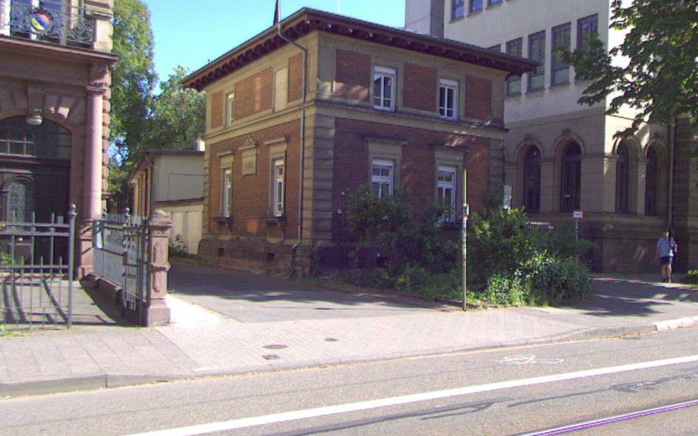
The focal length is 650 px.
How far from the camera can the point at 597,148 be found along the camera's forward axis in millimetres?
26024

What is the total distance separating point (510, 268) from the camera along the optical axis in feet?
48.4

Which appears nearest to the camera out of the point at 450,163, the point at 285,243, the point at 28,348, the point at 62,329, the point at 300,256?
the point at 28,348

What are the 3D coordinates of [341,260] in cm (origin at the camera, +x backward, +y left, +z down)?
(-1934, 22, 122)

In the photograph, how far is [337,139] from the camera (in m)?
19.4

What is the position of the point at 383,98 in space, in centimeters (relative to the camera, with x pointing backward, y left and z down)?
(-2232, -119, -392)

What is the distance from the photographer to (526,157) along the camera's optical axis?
2991cm

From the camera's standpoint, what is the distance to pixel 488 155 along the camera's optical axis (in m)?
22.6

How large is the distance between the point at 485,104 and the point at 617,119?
7.38 metres

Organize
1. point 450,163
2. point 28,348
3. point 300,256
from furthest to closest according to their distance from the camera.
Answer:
point 450,163
point 300,256
point 28,348

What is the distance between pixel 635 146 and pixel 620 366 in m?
21.8

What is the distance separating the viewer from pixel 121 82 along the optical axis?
34.4m

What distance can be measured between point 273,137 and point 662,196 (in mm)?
17813

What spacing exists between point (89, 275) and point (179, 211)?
16.0m

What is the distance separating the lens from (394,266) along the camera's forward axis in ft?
60.3

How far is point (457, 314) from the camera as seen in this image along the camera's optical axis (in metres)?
12.0

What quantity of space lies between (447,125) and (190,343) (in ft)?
48.2

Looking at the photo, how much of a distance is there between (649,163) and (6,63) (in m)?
25.2

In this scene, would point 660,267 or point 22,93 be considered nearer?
point 22,93

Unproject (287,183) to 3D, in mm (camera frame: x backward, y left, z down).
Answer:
(-20239, 1924, -1025)

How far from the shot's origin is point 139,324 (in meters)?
9.70

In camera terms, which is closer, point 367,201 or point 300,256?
point 367,201
